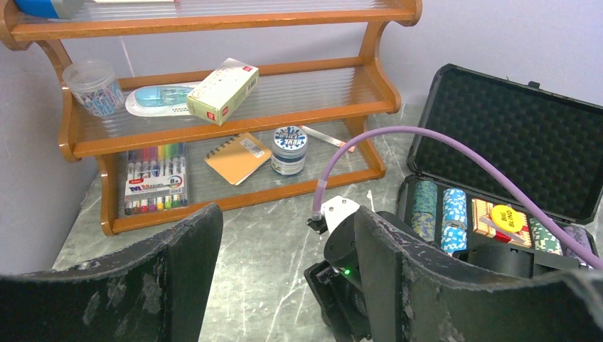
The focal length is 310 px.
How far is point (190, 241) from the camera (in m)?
0.105
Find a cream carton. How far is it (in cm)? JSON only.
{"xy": [218, 95], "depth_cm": 42.9}
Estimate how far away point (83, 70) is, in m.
0.410
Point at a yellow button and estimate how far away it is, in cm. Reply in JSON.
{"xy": [508, 219], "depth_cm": 49.9}
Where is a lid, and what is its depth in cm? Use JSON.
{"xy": [530, 128], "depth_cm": 55.6}
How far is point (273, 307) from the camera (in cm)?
45.0
